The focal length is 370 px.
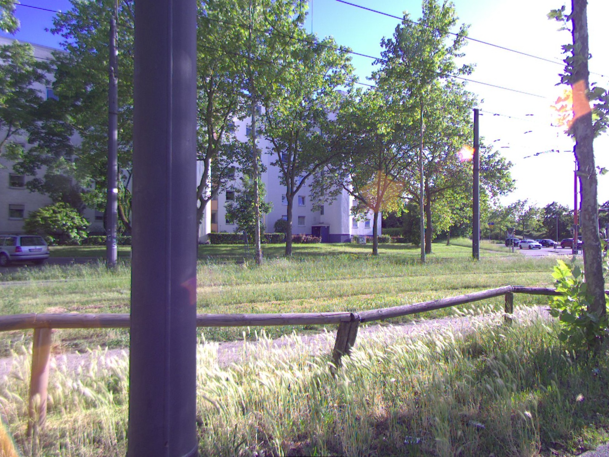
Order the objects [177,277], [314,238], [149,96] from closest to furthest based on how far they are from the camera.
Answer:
[149,96] < [177,277] < [314,238]

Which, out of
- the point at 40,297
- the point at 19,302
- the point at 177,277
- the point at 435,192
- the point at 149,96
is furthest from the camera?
the point at 435,192

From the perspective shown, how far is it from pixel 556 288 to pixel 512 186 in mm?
31323

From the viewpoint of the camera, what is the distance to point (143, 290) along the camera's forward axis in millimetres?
9100

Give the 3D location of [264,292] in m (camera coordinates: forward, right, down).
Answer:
(8.50, -0.90, 1.40)

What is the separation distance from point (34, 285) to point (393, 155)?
86.3 feet

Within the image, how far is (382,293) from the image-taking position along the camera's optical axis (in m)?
8.45

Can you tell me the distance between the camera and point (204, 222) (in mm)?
41083

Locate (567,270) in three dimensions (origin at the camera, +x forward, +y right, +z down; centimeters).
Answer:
(431, 307, 47)

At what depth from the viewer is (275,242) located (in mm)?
39284

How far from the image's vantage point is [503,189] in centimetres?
3211

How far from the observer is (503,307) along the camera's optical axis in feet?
23.9

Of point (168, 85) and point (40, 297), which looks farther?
point (40, 297)

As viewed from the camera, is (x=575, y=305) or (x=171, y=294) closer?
(x=575, y=305)

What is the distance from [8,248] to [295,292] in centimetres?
1626

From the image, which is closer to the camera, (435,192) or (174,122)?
(174,122)

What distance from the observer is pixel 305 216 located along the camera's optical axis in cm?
5353

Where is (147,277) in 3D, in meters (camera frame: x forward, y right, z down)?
(10.49, -4.35, 1.32)

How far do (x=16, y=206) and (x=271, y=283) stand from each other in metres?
36.9

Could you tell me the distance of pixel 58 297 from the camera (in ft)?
25.7

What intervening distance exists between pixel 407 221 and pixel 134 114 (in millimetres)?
48591

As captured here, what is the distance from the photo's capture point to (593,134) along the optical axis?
435cm

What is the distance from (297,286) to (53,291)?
5.56m
